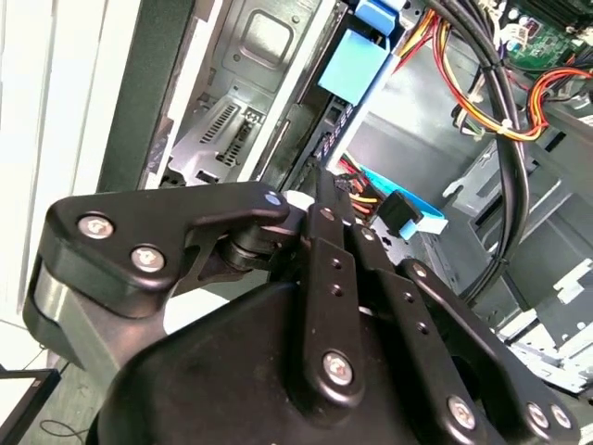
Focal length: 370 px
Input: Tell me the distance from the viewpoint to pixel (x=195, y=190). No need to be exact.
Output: About 0.10 m
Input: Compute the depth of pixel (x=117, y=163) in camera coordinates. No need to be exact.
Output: About 0.17 m
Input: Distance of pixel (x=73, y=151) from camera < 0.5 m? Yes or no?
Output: Yes
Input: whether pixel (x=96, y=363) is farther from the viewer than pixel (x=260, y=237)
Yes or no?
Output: No
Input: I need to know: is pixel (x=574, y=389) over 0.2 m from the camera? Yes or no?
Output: Yes
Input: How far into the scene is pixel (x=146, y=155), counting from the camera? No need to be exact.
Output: About 0.17 m
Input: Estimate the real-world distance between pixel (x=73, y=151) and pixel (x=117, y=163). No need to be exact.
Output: About 0.24 m
